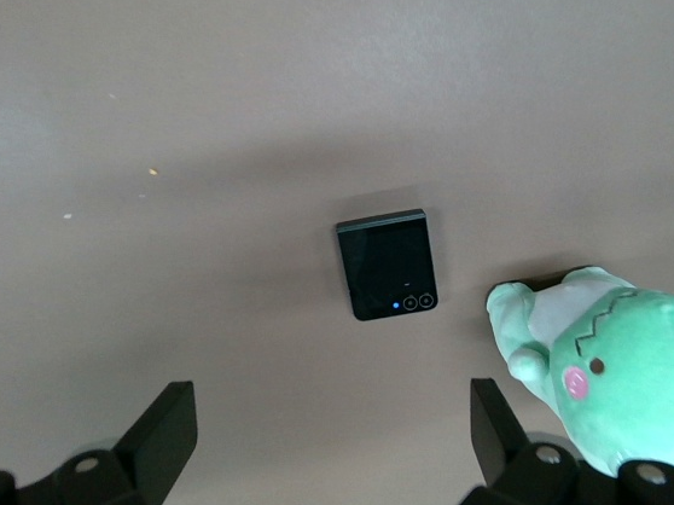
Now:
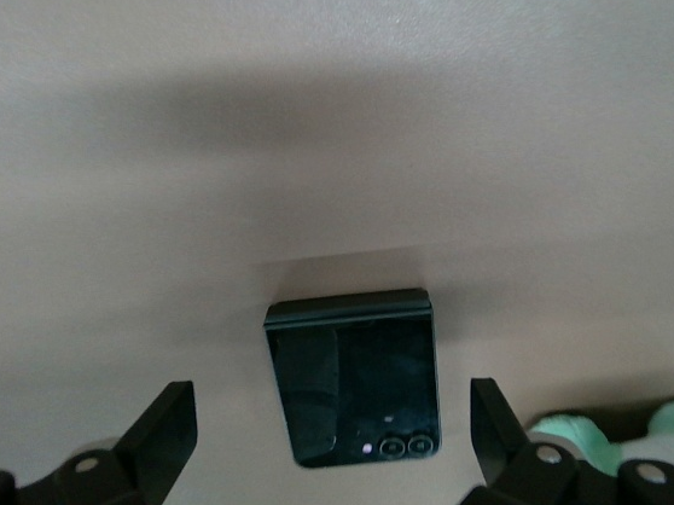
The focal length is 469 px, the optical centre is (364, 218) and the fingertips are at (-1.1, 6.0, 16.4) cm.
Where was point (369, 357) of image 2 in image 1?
[393, 247]
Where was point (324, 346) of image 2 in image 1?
[368, 240]
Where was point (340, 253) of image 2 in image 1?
[373, 191]
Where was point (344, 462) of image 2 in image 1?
[383, 315]
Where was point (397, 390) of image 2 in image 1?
[410, 267]
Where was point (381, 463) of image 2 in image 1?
[404, 314]
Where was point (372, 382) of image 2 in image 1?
[396, 262]
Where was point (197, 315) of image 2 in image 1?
[296, 233]
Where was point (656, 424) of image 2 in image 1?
[566, 279]
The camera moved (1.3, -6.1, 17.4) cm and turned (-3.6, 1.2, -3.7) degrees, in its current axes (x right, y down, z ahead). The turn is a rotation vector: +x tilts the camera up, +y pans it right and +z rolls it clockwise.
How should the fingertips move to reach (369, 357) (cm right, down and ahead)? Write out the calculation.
Match in image 1: (393, 247)
Lens distortion: small
With the camera's turn undone = (393, 247) rotated by (3.6, -1.2, 3.7) degrees = (382, 219)
Disparity in y = 219 − 357 = -138 px
Pixels from centre = 219 − 218 = 1 px
Depth = (focal length × move down − pixels from centre × move ahead) / disparity = (469 × (-6.1) − 1 × 17.4) / (-138) = (-2860.9 − 17.4) / (-138) = -2878.3 / (-138) = 20.9 cm
Right of the camera = (x − centre x) × depth / focal length = (369 − 364) × 20.9 / 469 = 0.2 cm
Down from the camera = (y − centre y) × depth / focal length = (357 − 218) × 20.9 / 469 = 6.2 cm
From the fingertips = (right, down, depth) − fingertips = (0.2, 6.2, 20.9) − (-1.1, 6.0, 16.4) = (1.3, 0.2, 4.5) cm
Between the fingers? no
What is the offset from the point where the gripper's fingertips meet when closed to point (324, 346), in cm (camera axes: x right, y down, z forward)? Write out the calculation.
Match in image 1: (368, 240)
Lens distortion: small
With the camera's turn undone = (368, 240) rotated by (3.6, -1.2, 3.7) degrees = (358, 210)
Disparity in y = 210 − 346 = -136 px
Pixels from centre = 210 − 218 = -8 px
Depth = (focal length × move down − pixels from centre × move ahead) / disparity = (469 × (-6.1) − (-8) × 17.4) / (-136) = (-2860.9 − (-139.2)) / (-136) = -2721.7 / (-136) = 20.0 cm
Right of the camera = (x − centre x) × depth / focal length = (324 − 364) × 20.0 / 469 = -1.7 cm
Down from the camera = (y − centre y) × depth / focal length = (346 − 218) × 20.0 / 469 = 5.5 cm
From the fingertips = (right, down, depth) − fingertips = (-1.7, 5.5, 20.0) − (-1.1, 6.0, 16.4) = (-0.6, -0.5, 3.6) cm
Between the fingers? no
